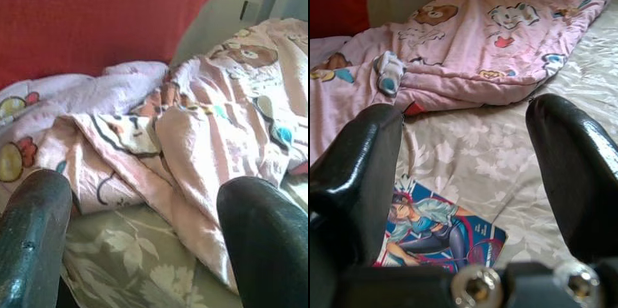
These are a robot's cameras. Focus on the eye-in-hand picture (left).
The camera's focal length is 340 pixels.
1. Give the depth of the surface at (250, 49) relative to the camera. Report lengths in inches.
It's about 43.7 in away.
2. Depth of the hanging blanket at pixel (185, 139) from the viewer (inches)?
21.0 in.
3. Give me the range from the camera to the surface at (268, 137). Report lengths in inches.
I'd estimate 23.6 in.
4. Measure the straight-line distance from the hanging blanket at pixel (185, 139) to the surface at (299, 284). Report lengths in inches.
I get 18.6 in.
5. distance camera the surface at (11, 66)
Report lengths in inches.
About 22.9 in.
